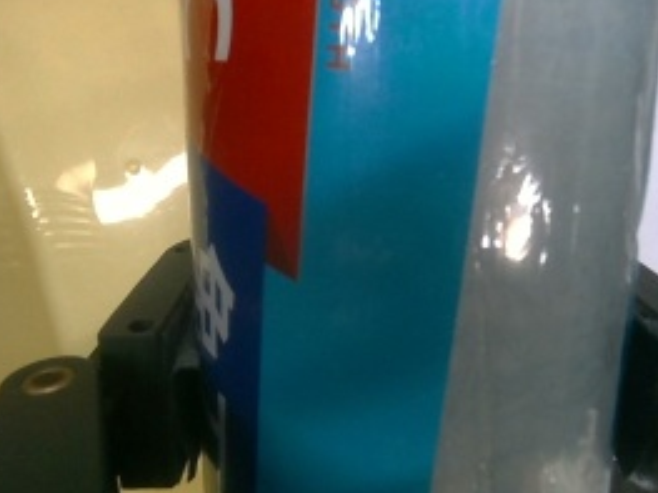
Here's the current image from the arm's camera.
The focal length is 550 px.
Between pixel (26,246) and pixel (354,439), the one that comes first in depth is pixel (354,439).
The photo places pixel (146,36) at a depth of 328 mm.
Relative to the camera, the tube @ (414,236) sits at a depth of 57 mm.
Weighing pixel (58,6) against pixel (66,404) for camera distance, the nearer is pixel (66,404).
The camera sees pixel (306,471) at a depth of 63 mm.
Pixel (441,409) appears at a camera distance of 61 mm.
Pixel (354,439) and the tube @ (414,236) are 24 mm apart.
